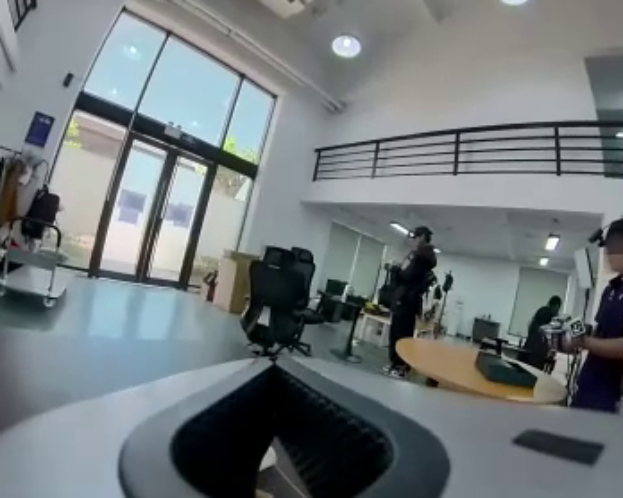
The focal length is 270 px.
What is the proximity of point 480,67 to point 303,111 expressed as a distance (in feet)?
12.360

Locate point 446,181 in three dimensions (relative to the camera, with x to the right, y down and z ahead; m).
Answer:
(2.233, -1.060, 4.167)

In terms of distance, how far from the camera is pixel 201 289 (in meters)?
4.757

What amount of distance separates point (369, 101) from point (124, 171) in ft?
16.796

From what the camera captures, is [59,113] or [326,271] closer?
[59,113]

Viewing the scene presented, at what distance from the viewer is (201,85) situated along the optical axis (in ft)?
13.945

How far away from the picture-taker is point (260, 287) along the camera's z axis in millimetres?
2267

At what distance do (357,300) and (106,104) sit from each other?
15.748 ft

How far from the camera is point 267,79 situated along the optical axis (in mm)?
4901

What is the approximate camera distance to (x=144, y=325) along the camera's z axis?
2560 millimetres

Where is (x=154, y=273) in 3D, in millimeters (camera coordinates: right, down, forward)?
(-2768, 475, 4305)

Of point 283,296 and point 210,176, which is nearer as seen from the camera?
point 283,296

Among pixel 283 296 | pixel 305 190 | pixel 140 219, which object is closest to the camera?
pixel 283 296

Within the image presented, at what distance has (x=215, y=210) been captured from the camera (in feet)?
16.204

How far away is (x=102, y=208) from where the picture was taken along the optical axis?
344.8 centimetres

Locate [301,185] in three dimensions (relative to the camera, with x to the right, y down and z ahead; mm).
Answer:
(-211, -1450, 6010)

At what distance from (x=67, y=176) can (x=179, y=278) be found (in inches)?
102.93

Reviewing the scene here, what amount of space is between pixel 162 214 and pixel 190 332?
2442 mm

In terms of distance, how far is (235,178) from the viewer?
5.139m

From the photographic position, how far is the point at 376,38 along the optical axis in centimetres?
494.5

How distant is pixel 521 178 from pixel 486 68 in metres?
2.131

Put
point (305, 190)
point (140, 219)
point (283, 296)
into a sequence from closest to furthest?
point (283, 296) < point (140, 219) < point (305, 190)
